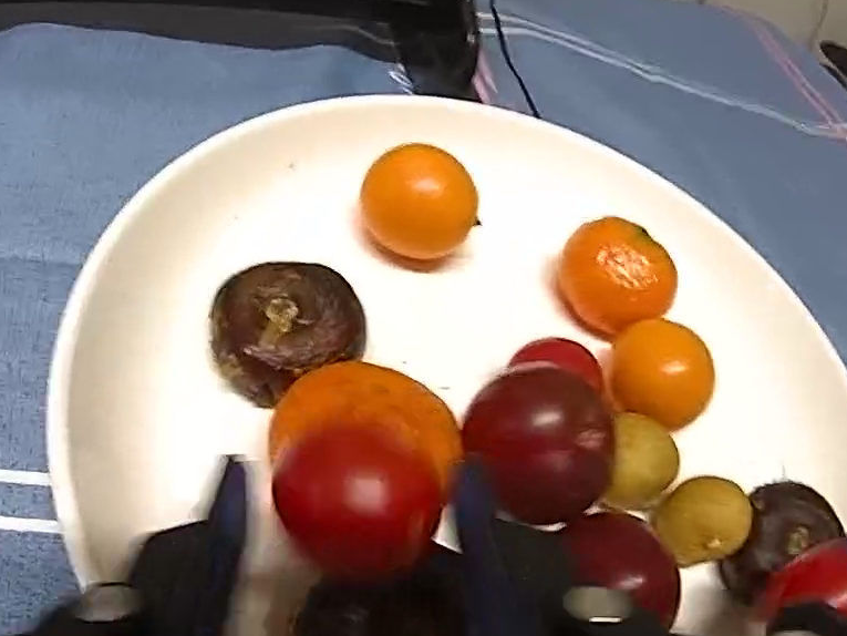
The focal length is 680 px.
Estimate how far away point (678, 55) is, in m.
0.448
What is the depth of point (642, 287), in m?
0.210
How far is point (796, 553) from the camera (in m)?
0.157
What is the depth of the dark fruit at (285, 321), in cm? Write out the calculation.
Physical size ~ 4.1 cm
Edges: (215, 361), (350, 285)
Size in the image = sqrt((350 - 215)**2 + (361 - 285)**2) = 155 px
Distance = focal length * physical size / size in the image = 680 * 4.1 / 155 = 18.0 cm
